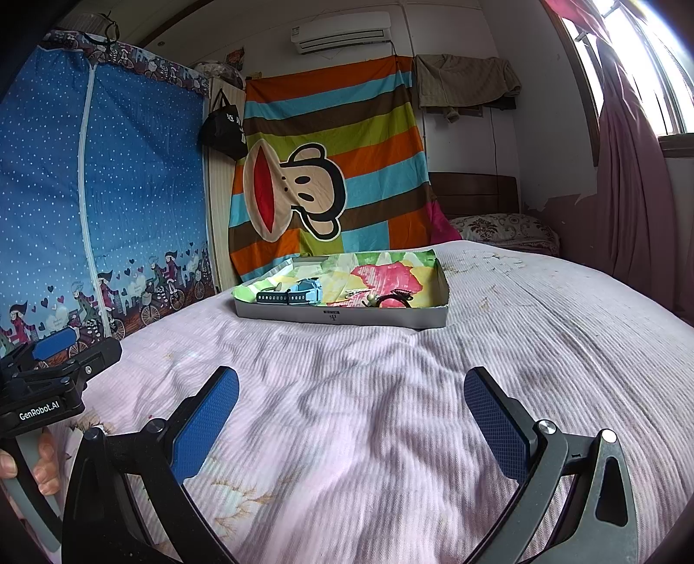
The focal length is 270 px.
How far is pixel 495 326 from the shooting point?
294mm

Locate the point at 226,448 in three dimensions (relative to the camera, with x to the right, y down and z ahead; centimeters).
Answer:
(-9.8, 12.5, 17.1)

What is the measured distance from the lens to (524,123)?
1249mm

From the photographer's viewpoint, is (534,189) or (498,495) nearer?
(498,495)

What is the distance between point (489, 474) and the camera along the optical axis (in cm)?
13.6

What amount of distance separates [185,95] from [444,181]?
166.9 cm

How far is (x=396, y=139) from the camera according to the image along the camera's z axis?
4.959 ft

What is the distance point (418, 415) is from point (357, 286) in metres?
0.336

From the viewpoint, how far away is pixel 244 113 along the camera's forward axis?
4.732 ft

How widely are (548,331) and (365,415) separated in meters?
0.226

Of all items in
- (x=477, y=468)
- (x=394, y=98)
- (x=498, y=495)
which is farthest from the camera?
(x=394, y=98)

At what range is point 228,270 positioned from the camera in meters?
1.519

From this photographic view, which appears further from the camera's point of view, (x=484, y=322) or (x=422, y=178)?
(x=422, y=178)

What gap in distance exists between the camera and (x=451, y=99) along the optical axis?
136.3 centimetres

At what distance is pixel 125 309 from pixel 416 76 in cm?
215.9

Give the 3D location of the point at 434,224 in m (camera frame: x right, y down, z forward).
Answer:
(0.472, -0.378, 1.380)

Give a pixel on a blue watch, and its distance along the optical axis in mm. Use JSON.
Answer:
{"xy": [299, 293], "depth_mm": 407}

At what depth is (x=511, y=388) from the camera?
0.658 feet
